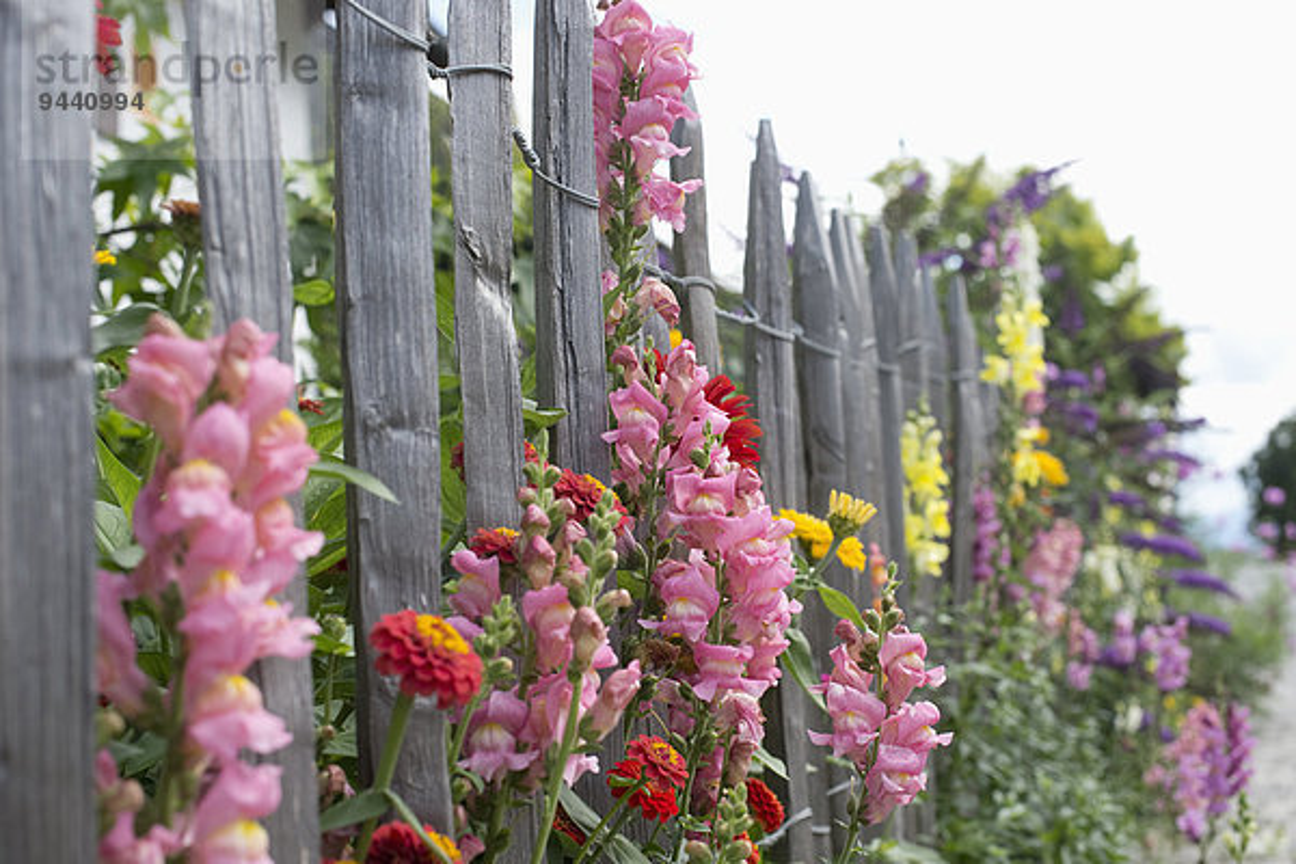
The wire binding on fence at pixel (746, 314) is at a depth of 1.543 metres.
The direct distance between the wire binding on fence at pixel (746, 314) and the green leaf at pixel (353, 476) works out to 0.651 metres.
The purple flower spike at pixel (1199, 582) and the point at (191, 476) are 2.705 metres apart.
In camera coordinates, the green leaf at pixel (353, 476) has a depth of 0.968 metres.
